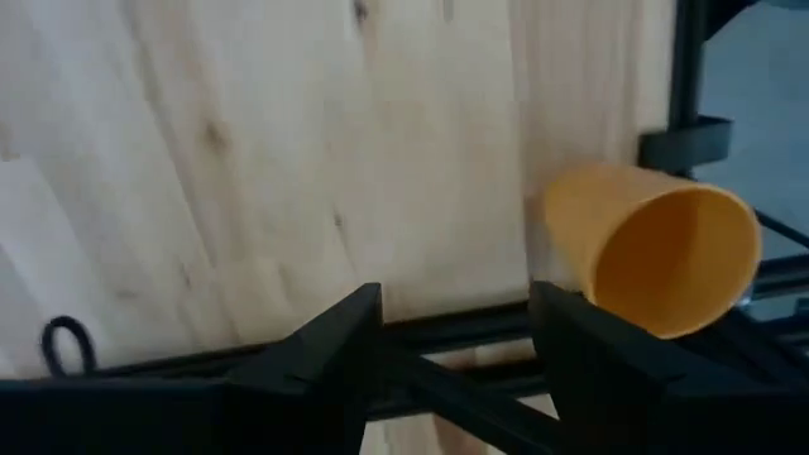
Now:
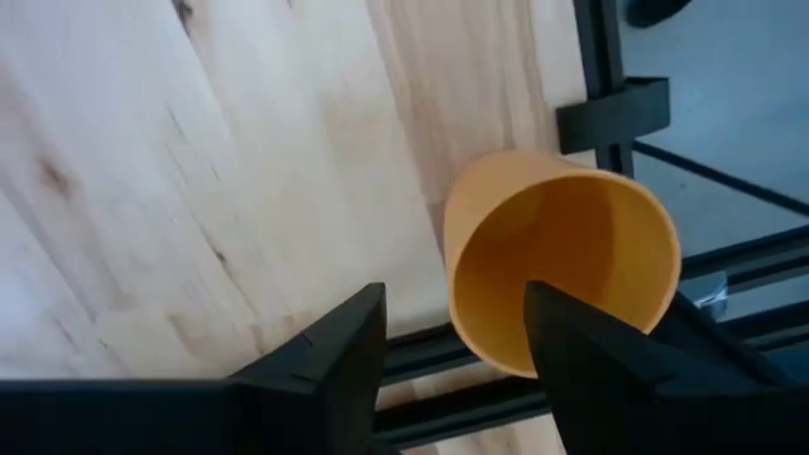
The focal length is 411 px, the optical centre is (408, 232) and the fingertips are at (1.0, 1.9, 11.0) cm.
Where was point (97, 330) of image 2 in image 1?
[214, 276]
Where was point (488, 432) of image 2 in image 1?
[528, 399]
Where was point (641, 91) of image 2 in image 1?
[710, 129]
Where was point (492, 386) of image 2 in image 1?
[533, 361]
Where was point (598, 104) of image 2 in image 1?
[675, 135]
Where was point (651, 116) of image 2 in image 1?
[714, 151]
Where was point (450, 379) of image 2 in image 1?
[506, 350]
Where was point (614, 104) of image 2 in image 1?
[688, 137]
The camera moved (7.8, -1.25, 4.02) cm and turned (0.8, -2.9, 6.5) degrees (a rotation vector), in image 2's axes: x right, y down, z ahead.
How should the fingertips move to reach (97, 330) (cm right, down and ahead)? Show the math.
Match in image 1: (214, 276)
Lens distortion: small
Corrected for the turn = (214, 276) rotated by (-0.8, 2.9, -6.5) degrees = (245, 301)
Shift in x = 245 - 97 = 148 px
Pixels from centre = 245 - 408 = -163 px
Depth = (focal length * move right - pixels from centre * move ahead) / shift = (411 * 7.8 - (-163) * 4.02) / 148 = (3205.8 - (-655.26)) / 148 = 3861.06 / 148 = 26.1 cm
Right of the camera: about -20.0 cm
Down from the camera: about 6.3 cm
Offset = (right, down, depth) - fingertips = (-20.0, 6.3, 26.1) - (1.0, 1.9, 11.0) = (-21.0, 4.4, 15.1) cm
Would closing now pinch that exact spot? no
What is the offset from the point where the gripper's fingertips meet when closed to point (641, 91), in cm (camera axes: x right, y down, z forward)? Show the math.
Match in image 1: (710, 129)
Lens distortion: small
Corrected for the turn = (710, 129) rotated by (-0.8, 2.9, -6.5) degrees = (728, 95)
Shift in x = 728 - 641 = 87 px
Pixels from centre = 728 - 408 = 320 px
Depth = (focal length * move right - pixels from centre * move ahead) / shift = (411 * 7.8 - 320 * 4.02) / 87 = (3205.8 - 1286.4) / 87 = 1919.4 / 87 = 22.1 cm
Right of the camera: about 12.7 cm
Down from the camera: about -7.7 cm
Offset = (right, down, depth) - fingertips = (12.7, -7.7, 22.1) - (1.0, 1.9, 11.0) = (11.7, -9.6, 11.1) cm
Would closing now pinch that exact spot? no
